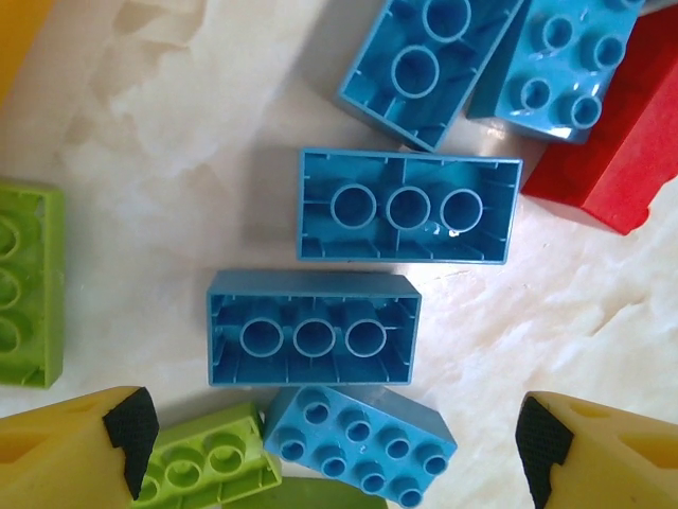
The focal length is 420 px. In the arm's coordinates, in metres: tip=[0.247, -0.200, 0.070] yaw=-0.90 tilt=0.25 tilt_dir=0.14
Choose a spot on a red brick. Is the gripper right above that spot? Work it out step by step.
Red brick: at (620, 160)
Where the gripper would land: (320, 341)
Error right in the picture ≈ 0.083 m
Error up in the picture ≈ 0.055 m
Picture right, in the arm's axes = (cos(yaw), sin(yaw)) = (cos(-0.90), sin(-0.90)) = (0.622, -0.783)
Picture up, in the arm's axes = (-sin(yaw), cos(yaw)) = (0.783, 0.622)
Move = error right * picture right + error up * picture up = 0.083 * (0.622, -0.783) + 0.055 * (0.783, 0.622) = (0.095, -0.031) m
New position = tip + move = (0.247, -0.200) + (0.095, -0.031) = (0.342, -0.231) m
Distance to move = sqrt(0.095^2 + (-0.031)^2) = 0.100 m
Lined up (within 0.02 m)? 0.100 >= 0.02, so no
